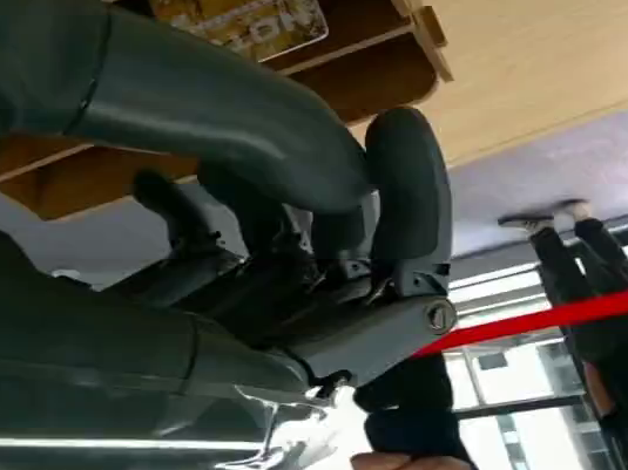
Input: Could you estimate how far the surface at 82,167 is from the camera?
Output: 277 millimeters
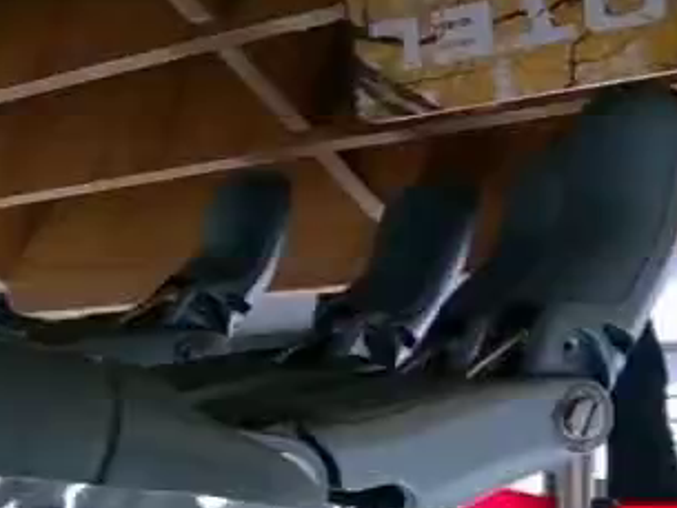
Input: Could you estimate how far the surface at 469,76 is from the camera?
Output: 129 millimeters
